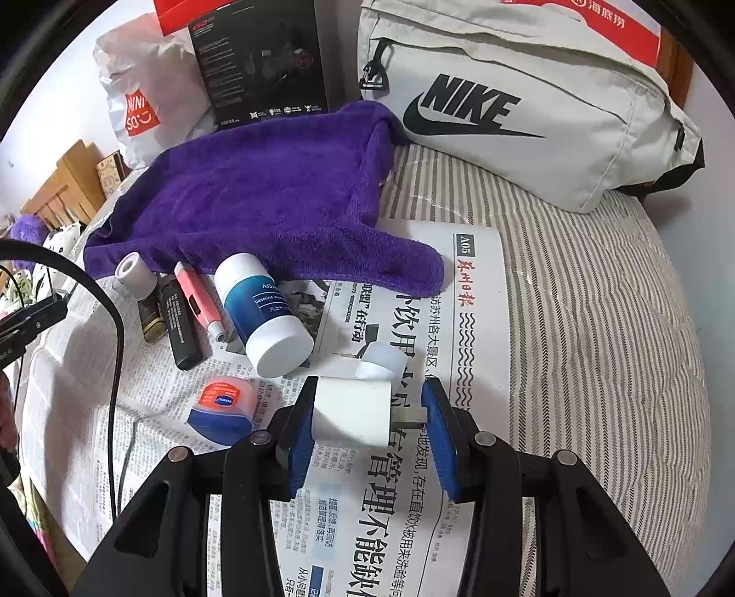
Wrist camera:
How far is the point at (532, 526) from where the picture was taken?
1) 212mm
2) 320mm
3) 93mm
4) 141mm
3

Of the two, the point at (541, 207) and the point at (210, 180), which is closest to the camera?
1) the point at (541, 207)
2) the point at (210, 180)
1

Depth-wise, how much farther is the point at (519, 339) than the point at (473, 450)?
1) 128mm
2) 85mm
2

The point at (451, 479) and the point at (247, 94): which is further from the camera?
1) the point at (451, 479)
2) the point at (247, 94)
2

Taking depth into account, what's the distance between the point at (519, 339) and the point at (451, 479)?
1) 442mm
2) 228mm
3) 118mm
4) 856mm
3

